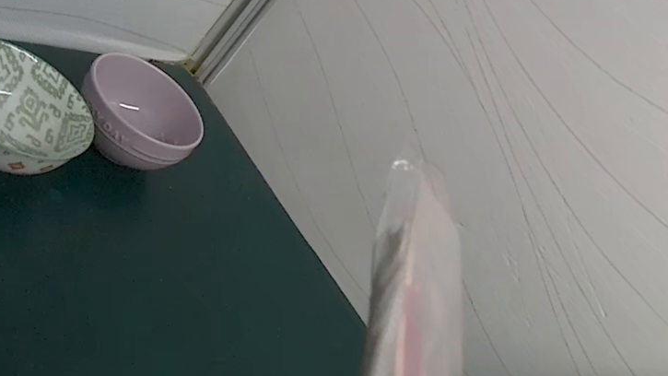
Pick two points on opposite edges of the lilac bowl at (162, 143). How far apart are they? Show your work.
True size: about 11.6 cm
Opposite edges: (131, 56), (155, 168)
Apparent size = sqrt((155 - 131)^2 + (168 - 56)^2) = 115 px
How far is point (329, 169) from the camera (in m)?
0.823
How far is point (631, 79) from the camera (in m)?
0.675
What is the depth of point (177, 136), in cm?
61.7
